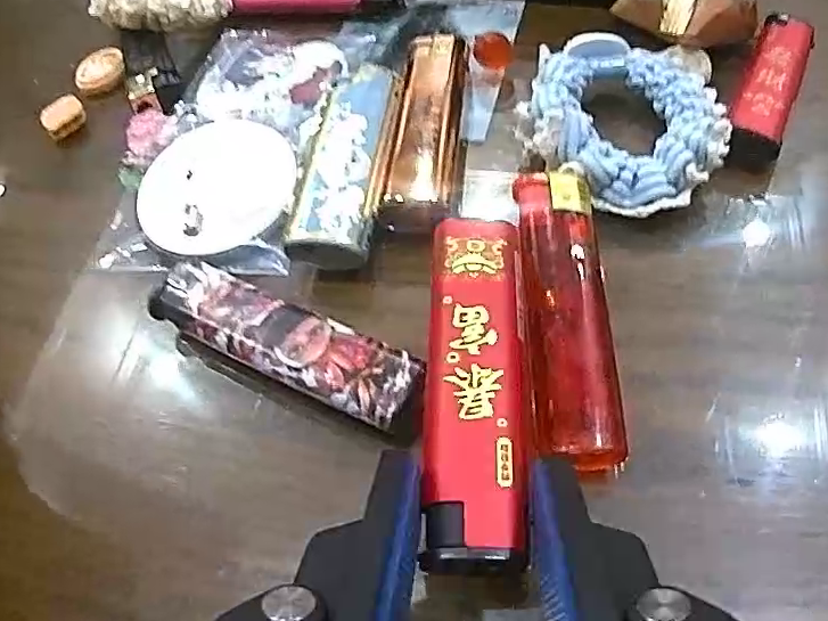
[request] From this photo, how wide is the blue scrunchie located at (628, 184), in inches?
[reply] The blue scrunchie located at (628, 184): about 2.3 inches.
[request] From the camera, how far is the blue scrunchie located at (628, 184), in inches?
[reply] About 7.3 inches from the camera.
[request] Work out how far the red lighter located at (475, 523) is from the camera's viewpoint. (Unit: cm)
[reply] Roughly 11.6 centimetres from the viewpoint.
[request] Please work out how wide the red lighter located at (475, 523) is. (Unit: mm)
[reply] Somewhere near 19 millimetres.
